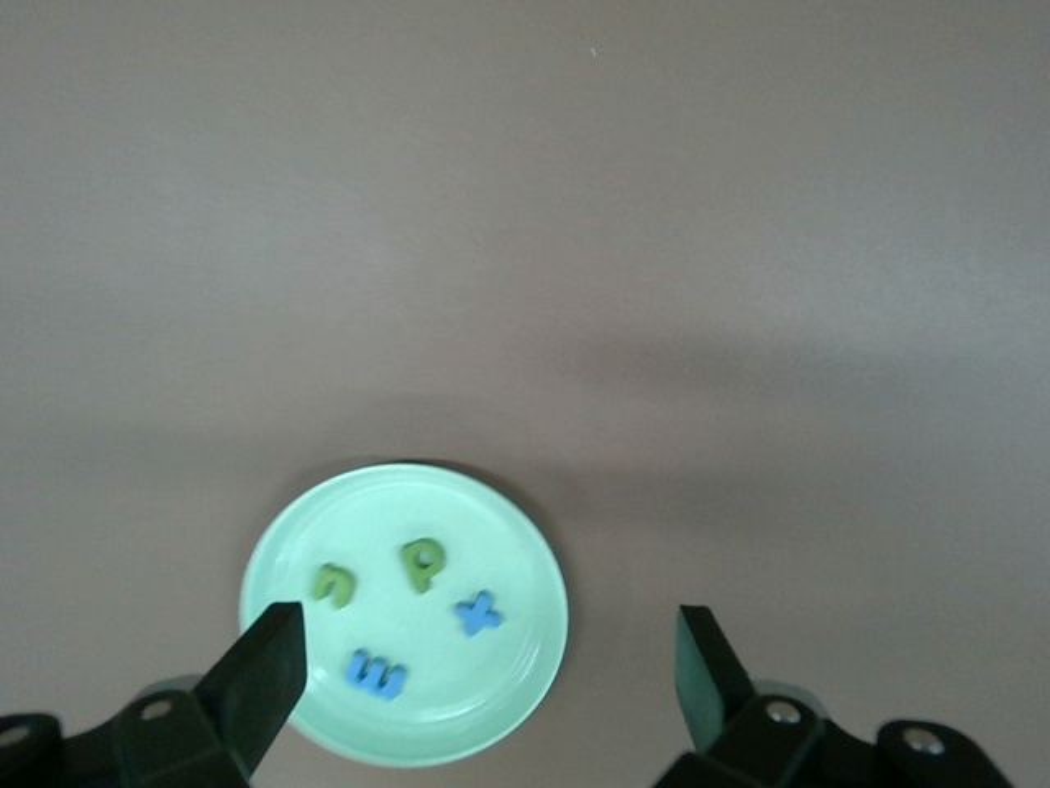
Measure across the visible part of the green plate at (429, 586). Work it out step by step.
Real size: about 19.8 cm
Edge pixels: (337, 477), (480, 749)
Apparent size = sqrt((480 - 337)^2 + (749 - 477)^2) = 307 px
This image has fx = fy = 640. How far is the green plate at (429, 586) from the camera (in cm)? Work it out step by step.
Distance = focal length * real size / apparent size = 640 * 19.8 / 307 = 41.3 cm
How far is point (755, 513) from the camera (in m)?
0.410
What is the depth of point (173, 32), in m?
0.358
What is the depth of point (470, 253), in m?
0.381
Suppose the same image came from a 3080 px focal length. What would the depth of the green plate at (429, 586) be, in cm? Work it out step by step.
Distance = focal length * real size / apparent size = 3080 * 19.8 / 307 = 198.6 cm
